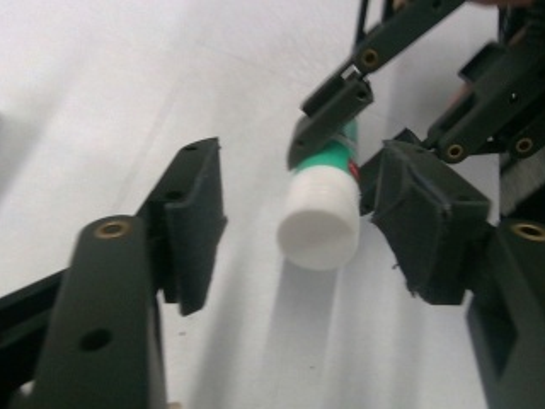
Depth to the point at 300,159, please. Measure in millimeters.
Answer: The z-distance from the camera to the point at 300,159 is 137mm.
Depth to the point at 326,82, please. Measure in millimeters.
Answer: The z-distance from the camera to the point at 326,82 is 133mm.
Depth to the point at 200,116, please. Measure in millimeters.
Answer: The z-distance from the camera to the point at 200,116 is 197mm.
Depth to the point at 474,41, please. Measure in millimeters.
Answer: The z-distance from the camera to the point at 474,41 is 276mm.
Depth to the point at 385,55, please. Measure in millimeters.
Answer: The z-distance from the camera to the point at 385,55 is 121mm.
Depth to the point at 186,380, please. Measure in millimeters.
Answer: The z-distance from the camera to the point at 186,380 is 148mm.
